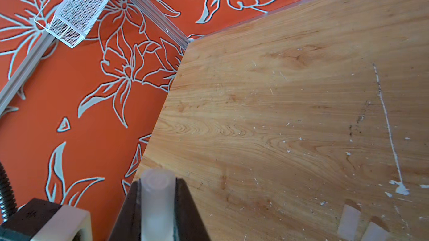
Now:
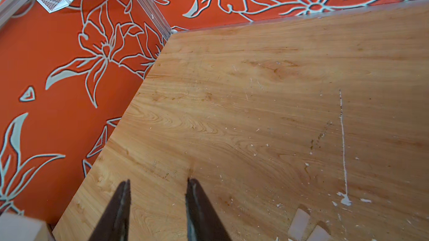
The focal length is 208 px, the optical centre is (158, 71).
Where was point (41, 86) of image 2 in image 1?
[74, 115]
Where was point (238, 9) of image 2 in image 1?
[249, 3]
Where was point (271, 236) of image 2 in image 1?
[320, 239]
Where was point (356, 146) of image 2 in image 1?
[404, 125]
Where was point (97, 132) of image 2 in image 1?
[131, 152]
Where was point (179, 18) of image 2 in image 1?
[193, 26]
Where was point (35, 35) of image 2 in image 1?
[63, 70]
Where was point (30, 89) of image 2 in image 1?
[65, 120]
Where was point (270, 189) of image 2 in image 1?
[311, 187]
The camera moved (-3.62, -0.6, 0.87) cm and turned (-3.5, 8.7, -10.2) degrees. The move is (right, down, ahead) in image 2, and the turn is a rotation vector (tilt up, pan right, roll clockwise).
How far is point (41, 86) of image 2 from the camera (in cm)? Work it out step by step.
Same point in image 1: (74, 115)
Lens distortion: small
Without the rotation = (74, 115) rotated by (3.5, -8.7, 10.2) degrees = (30, 85)
Parallax in x = 30 - 41 = -11 px
Pixels from centre = 30 - 158 = -128 px
Depth = (focal length * move right - pixels from centre * move ahead) / parallax = (208 * (-3.62) - (-128) * 0.87) / (-11) = (-752.96 - (-111.36)) / (-11) = -641.6 / (-11) = 58.3 cm
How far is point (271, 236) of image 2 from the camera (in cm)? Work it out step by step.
Same point in image 1: (320, 239)
Lens distortion: small, but non-square pixels can throw off triangulation
Depth by eye: about 30.5 cm
